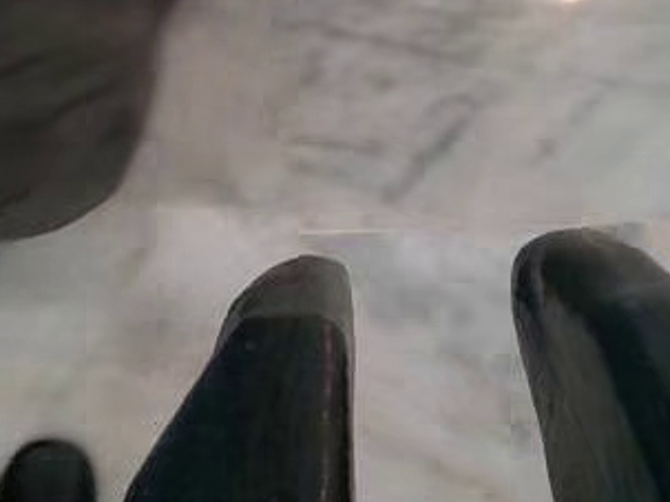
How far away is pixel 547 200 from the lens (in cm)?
70.5

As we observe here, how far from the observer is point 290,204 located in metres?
0.661

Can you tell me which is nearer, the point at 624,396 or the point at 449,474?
the point at 624,396

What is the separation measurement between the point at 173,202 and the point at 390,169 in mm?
165

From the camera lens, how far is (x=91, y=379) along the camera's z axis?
0.630m

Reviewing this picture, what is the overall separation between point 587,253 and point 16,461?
0.595 m

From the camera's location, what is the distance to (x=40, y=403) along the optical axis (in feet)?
2.043

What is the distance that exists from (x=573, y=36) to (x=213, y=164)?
30.5 centimetres

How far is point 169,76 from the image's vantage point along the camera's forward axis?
2.098ft

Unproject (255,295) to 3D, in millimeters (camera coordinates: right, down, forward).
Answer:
(-8, 4, 84)

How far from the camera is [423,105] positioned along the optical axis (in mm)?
682

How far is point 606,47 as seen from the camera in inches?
28.33

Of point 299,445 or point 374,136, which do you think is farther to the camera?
point 374,136

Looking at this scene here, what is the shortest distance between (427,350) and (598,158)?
20.6 cm

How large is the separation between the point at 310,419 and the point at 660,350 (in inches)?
1.10

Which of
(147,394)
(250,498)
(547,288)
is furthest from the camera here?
(147,394)

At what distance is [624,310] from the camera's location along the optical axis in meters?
0.076

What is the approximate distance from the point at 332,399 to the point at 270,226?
23.30 inches

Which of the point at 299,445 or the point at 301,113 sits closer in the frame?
the point at 299,445

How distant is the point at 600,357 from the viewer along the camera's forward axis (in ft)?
0.244

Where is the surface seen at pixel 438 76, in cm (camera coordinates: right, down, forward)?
(7.8, -13.5, 68.4)

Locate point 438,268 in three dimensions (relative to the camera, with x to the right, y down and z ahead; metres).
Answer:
(0.078, 0.012, 0.686)

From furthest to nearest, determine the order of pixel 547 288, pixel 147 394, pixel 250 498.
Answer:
pixel 147 394, pixel 547 288, pixel 250 498
